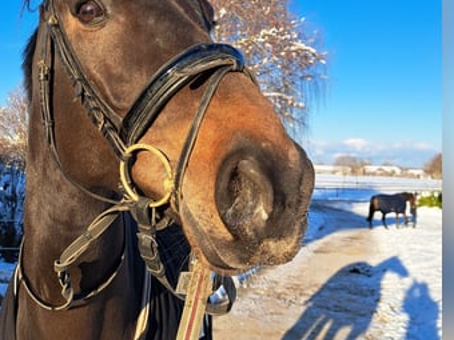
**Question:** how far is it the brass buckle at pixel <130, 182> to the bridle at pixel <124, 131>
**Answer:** 6.2 cm or so.

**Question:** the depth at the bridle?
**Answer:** Its depth is about 74.8 cm.

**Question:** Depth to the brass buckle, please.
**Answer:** Somewhere near 74.7 cm.

